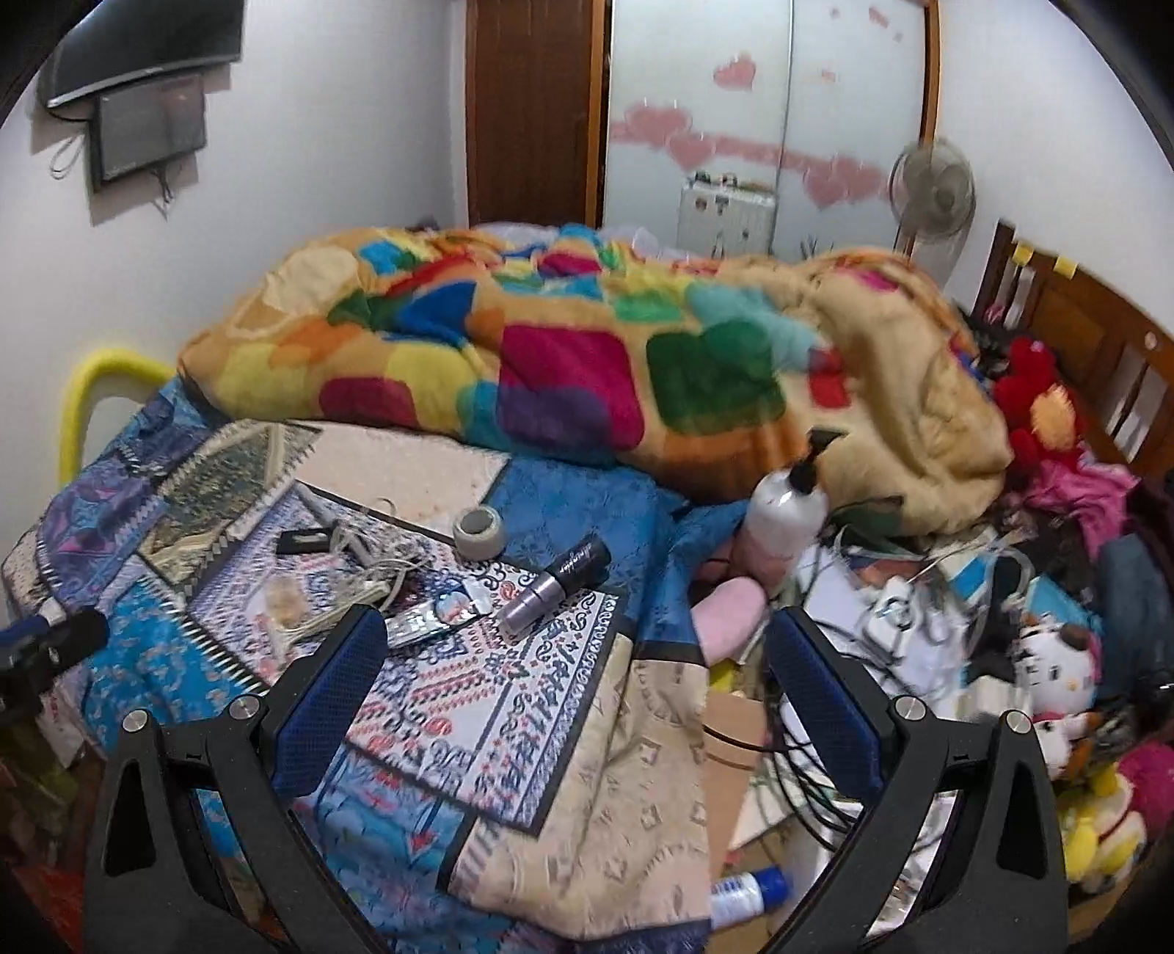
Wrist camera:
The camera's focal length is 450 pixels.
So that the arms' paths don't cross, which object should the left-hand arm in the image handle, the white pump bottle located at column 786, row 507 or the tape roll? The tape roll.
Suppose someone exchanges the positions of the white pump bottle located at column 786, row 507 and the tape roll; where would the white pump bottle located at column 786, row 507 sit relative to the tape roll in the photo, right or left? Left.
